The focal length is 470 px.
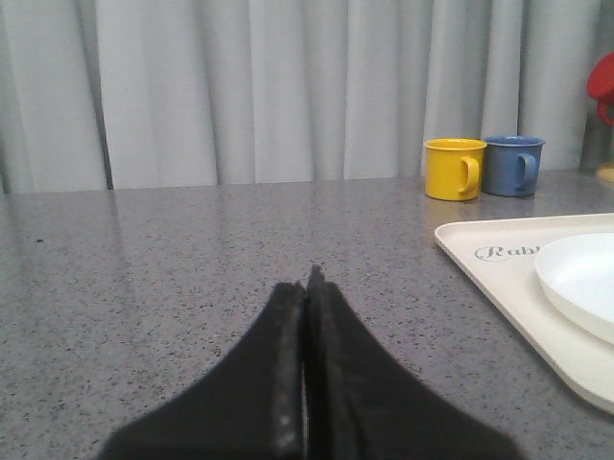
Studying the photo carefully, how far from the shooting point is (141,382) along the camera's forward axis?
10.56 inches

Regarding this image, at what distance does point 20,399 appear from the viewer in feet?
0.847

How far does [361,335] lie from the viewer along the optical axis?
0.090 meters

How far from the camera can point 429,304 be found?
1.125 feet

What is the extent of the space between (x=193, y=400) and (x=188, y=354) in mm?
241

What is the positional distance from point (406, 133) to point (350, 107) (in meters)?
0.100

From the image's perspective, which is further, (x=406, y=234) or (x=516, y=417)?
(x=406, y=234)

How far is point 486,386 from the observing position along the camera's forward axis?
25.6cm

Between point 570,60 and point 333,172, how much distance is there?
14.87 inches

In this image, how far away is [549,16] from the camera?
0.680 metres

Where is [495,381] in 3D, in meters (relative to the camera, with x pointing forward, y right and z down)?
(0.260, 0.103, 0.095)

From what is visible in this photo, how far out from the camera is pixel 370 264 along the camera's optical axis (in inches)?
16.24

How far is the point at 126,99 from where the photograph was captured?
0.654 metres

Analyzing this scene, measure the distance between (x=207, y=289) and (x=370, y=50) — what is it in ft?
1.433

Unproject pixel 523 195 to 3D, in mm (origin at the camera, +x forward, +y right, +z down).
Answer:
(600, 273, -17)

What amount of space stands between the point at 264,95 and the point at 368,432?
0.641m

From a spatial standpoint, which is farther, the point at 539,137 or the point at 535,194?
the point at 539,137

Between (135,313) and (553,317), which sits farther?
(135,313)

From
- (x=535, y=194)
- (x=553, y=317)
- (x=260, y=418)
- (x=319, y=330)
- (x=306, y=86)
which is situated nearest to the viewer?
(x=260, y=418)

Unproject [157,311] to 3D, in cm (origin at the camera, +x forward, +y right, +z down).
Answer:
(34.5, -11.0, 7.5)

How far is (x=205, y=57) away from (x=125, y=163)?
191mm

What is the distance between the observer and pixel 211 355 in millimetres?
291

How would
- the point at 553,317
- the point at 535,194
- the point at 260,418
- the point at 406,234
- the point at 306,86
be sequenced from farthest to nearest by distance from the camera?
the point at 306,86 > the point at 535,194 > the point at 406,234 > the point at 553,317 > the point at 260,418
